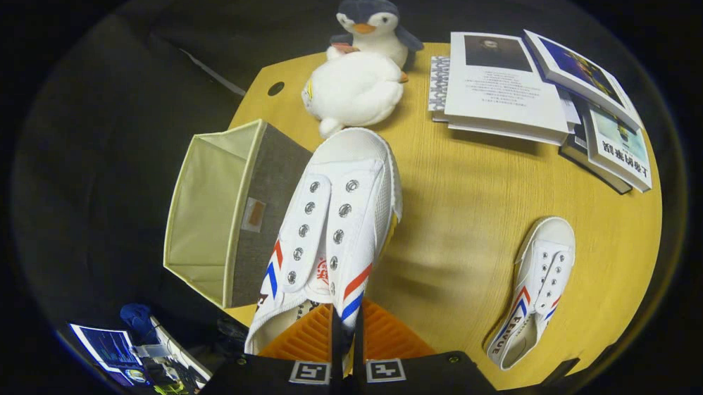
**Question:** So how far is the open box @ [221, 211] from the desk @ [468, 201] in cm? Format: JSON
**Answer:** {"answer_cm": 44.5}

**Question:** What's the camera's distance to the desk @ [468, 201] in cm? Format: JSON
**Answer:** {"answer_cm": 30.6}

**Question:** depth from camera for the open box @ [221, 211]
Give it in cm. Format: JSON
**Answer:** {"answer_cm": 41.4}

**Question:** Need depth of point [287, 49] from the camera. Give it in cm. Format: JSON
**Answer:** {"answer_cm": 57.3}

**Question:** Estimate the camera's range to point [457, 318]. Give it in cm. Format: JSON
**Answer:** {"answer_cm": 26.5}

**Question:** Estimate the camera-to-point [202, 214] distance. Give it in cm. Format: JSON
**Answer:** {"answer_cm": 36.7}

